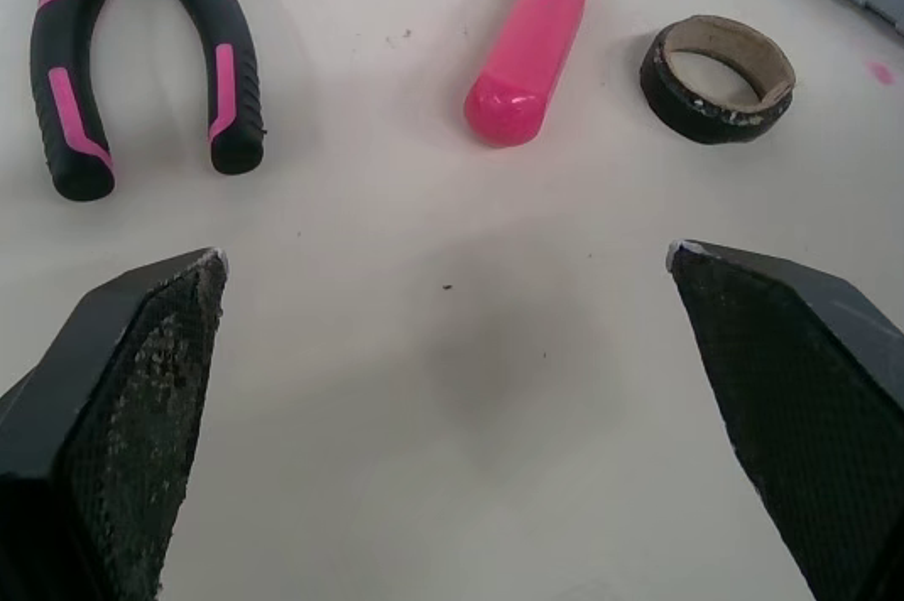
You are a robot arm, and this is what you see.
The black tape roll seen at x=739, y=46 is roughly 4.0 cm across.
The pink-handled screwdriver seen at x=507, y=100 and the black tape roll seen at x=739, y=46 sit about 8.3 cm from each other.
